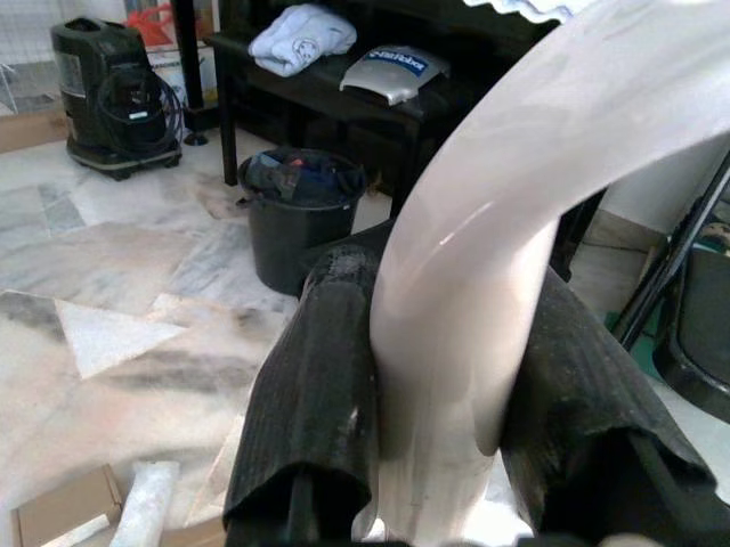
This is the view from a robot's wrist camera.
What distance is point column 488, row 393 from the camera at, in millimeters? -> It's roughly 63 mm from the lens.
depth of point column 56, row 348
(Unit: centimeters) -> About 89.2 cm.
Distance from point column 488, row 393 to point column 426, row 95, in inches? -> Roughly 37.7 in in a straight line.
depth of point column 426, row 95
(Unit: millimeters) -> I'd estimate 944 mm.
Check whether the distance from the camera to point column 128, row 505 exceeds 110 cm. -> No
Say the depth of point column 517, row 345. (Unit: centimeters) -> Somewhere near 6.0 cm.
